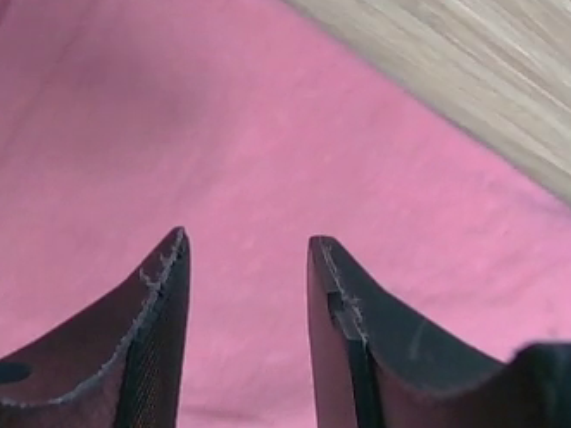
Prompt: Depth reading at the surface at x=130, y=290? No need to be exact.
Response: 4 inches

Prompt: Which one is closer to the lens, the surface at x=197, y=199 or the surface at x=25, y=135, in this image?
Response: the surface at x=25, y=135

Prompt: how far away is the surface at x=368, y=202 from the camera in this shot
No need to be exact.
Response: 9 inches

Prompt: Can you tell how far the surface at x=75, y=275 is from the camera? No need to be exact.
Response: 7 inches

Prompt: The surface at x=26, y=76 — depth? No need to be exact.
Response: 6 inches

